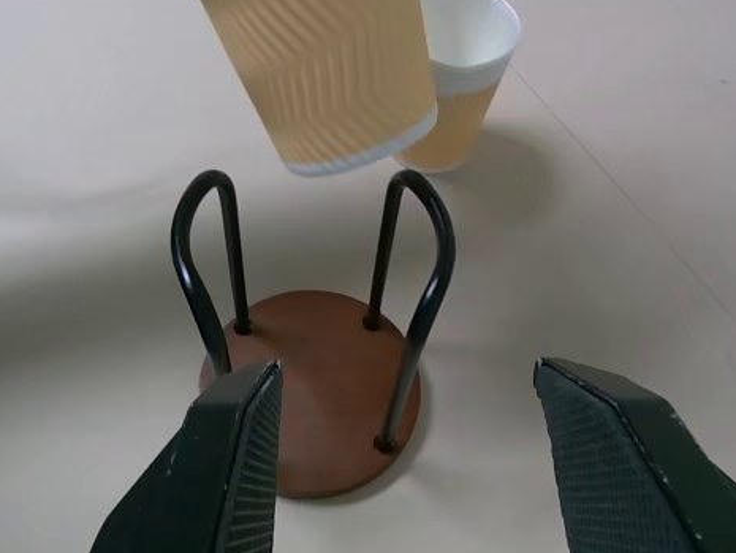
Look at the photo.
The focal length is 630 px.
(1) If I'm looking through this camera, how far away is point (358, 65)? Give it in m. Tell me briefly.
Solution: The range from the camera to point (358, 65) is 0.190m.
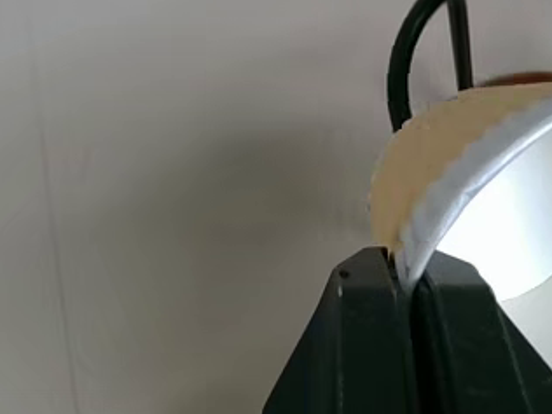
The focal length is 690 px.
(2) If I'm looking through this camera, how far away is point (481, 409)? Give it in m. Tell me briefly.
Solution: The range from the camera to point (481, 409) is 0.061m.
